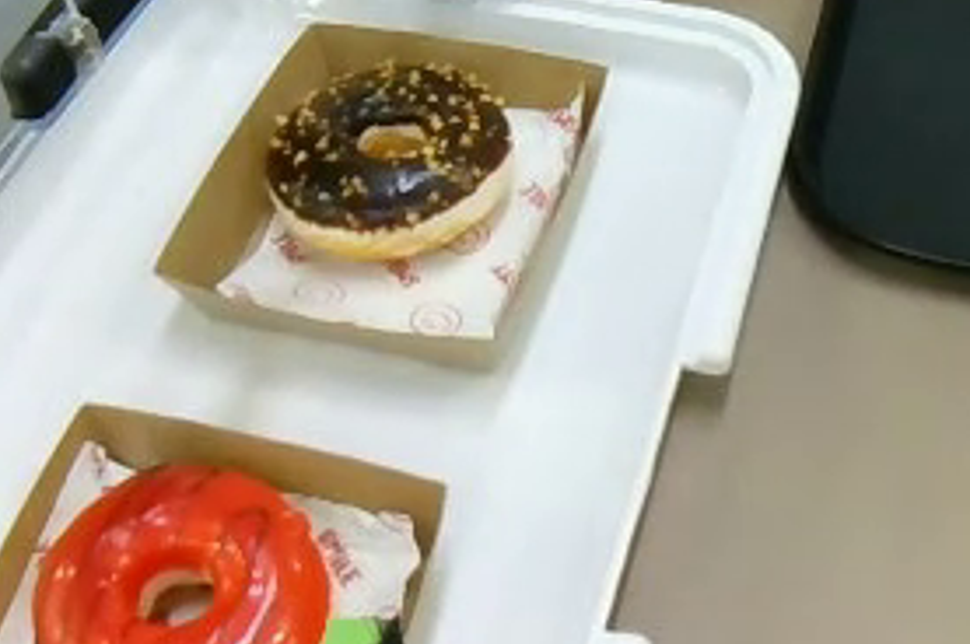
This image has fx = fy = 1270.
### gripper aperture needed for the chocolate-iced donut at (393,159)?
9.1cm, roughly.

